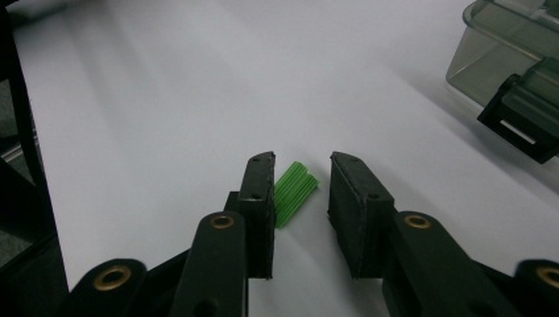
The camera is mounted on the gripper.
- Which is nearer in depth, the spot at pixel (493, 66) or the spot at pixel (264, 70)?
- The spot at pixel (493, 66)
- Quick one: depth of the spot at pixel (219, 77)?
- 157 millimetres
- Depth to the spot at pixel (153, 264), please.
- 113 millimetres
